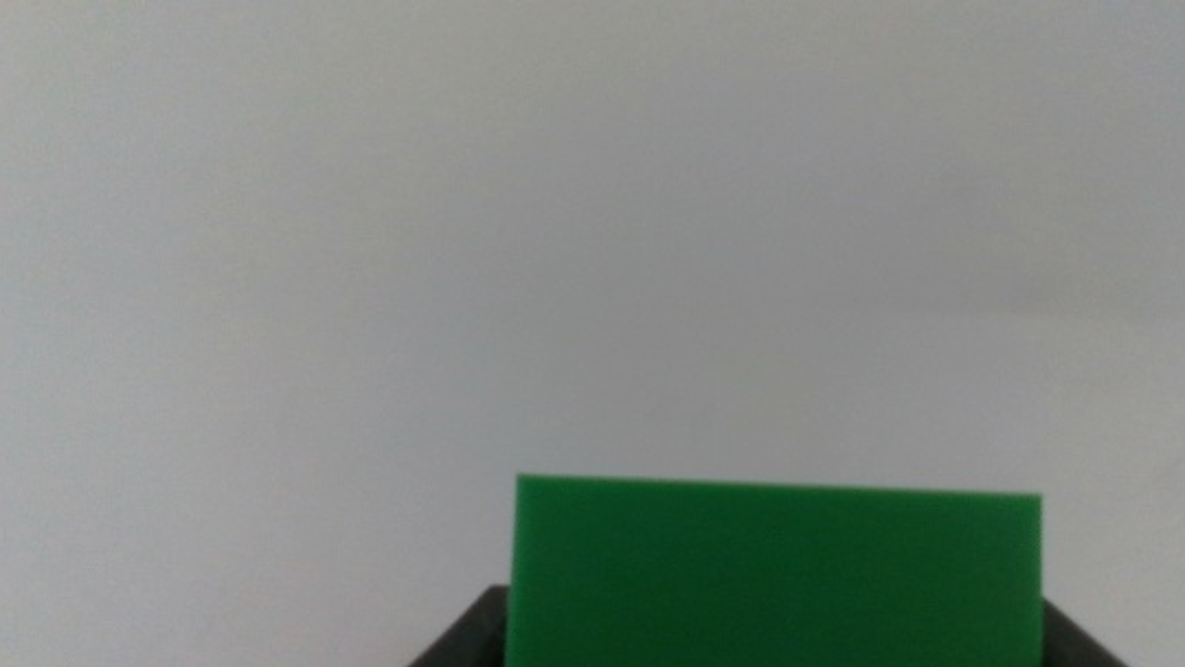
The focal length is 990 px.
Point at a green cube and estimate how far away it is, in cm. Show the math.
Location: (775, 635)
Opposite edges: (508, 632), (1041, 646)
Size in pixels = √((1041 - 508)² + (646 - 632)²) = 533 px
Physical size ≈ 5.5 cm
Depth = focal length · physical size / size in pixels = 990 · 5.5 / 533 = 10.2 cm
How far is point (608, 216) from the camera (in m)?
0.285
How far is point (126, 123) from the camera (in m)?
0.294
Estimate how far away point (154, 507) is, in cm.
27.1
